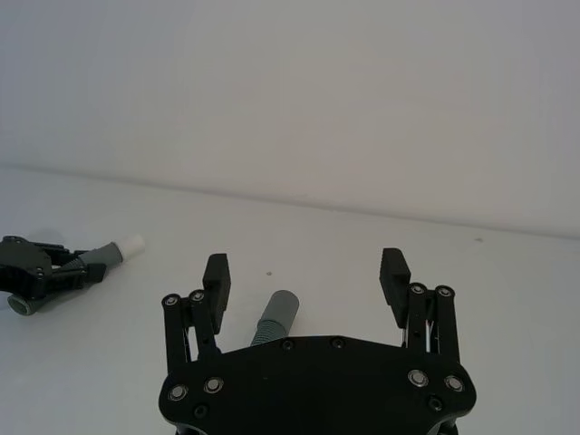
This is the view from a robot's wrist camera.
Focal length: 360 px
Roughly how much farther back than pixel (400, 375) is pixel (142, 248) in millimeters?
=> Approx. 313 mm.
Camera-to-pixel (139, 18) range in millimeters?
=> Approx. 421 mm.
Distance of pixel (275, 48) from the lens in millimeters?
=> Approx. 410 mm.
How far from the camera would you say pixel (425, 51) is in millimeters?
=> Approx. 382 mm.
